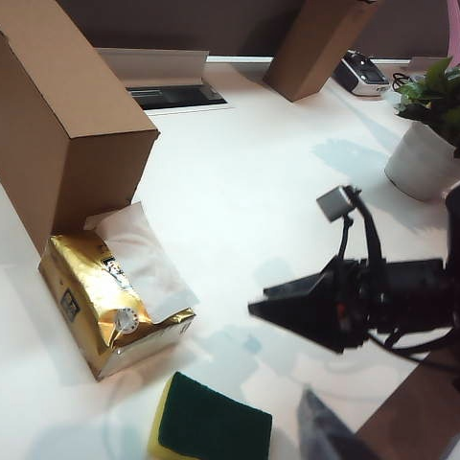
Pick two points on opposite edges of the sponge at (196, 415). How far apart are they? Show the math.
True span ≈ 11.2 cm
Edges: (154, 415), (271, 415)
Span in pixels = 271 - 154 = 117 px
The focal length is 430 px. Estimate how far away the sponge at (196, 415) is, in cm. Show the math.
Distance from the camera = focal length · true span / span in pixels = 430 · 11.2 / 117 = 41.2 cm
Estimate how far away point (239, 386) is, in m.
0.457
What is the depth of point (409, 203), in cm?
88.9
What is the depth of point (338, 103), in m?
1.126
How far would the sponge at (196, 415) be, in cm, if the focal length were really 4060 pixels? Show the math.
Distance from the camera = focal length · true span / span in pixels = 4060 · 11.2 / 117 = 388.6 cm
